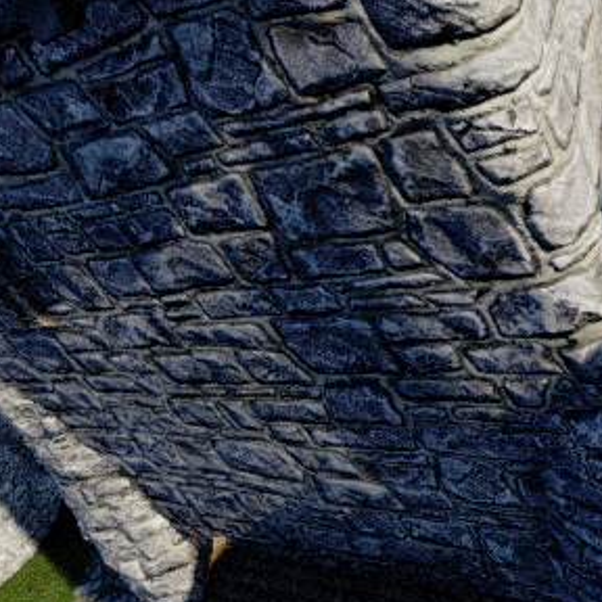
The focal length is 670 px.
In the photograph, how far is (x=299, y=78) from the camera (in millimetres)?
4310

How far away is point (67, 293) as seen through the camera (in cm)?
782

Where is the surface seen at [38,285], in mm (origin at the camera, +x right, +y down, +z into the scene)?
(-3031, -248, 7954)

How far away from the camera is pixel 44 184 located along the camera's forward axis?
21.1 ft

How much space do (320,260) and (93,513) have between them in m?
8.27

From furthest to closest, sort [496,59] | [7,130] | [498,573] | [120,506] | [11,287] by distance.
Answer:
[120,506]
[498,573]
[11,287]
[7,130]
[496,59]

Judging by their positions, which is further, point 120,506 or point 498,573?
point 120,506

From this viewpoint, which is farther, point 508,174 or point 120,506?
point 120,506

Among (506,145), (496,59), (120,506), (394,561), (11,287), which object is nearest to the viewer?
(496,59)

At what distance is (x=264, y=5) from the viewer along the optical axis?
3982 mm

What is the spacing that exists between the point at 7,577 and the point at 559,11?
22.4m

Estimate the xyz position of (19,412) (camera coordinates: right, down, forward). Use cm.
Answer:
(-427, 157, 1090)

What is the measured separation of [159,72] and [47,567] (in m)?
19.8

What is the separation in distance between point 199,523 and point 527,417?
22.7 feet

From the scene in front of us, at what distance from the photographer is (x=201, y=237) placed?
19.9 ft

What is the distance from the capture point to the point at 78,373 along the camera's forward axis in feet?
30.5

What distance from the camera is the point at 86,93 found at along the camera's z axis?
523cm

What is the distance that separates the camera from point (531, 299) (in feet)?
16.5

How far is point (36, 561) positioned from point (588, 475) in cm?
1956

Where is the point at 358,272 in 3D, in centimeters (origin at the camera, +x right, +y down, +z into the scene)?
(48, -27, 557)

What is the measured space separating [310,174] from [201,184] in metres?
1.07

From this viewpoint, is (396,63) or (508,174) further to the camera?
(508,174)

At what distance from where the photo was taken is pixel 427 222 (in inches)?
191
